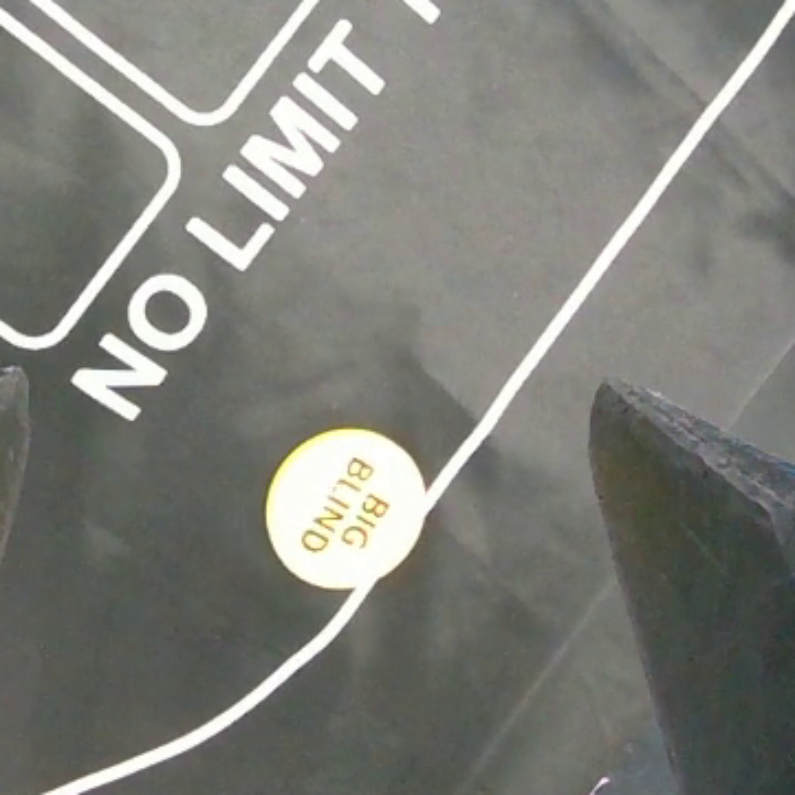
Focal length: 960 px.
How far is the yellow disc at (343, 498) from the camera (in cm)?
30.8
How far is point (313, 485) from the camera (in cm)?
29.4
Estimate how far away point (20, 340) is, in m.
0.267
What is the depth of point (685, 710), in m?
0.112
